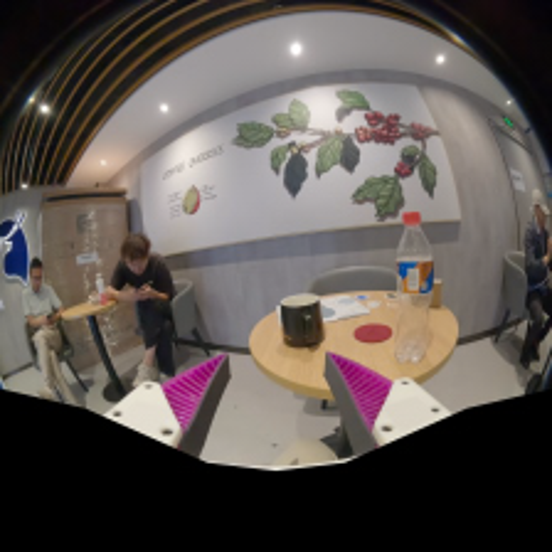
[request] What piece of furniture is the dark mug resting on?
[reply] A round wooden table
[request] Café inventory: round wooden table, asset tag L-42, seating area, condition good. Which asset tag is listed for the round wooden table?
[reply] L-42
[request] How far into the scene is the red coaster at (373, 331), counting from the camera?
[reply] 44.9 cm
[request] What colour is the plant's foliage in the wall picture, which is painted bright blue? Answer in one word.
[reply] Green
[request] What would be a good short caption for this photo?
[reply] Gripper facing a café table
